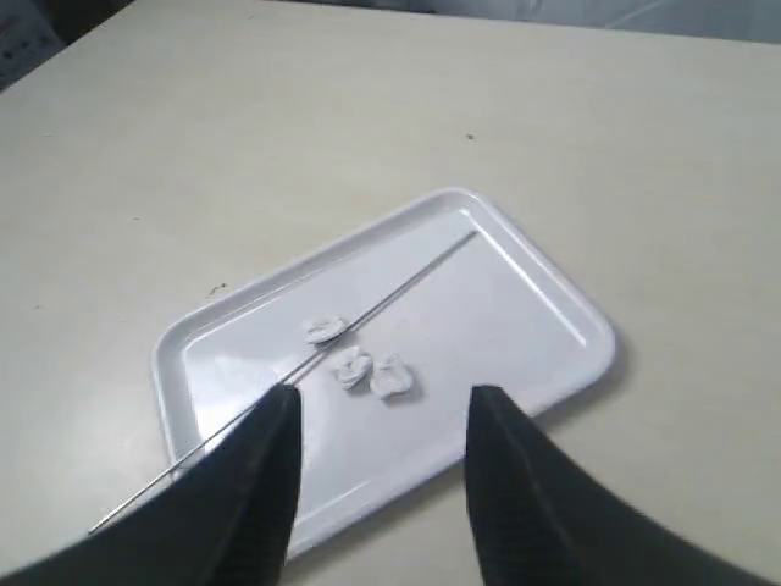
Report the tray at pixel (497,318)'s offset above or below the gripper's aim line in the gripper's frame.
Shift 9.0 cm down.
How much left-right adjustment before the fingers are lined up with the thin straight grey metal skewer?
From here, 5.7 cm right.
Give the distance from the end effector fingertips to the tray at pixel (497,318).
About 26.8 cm from the tray.
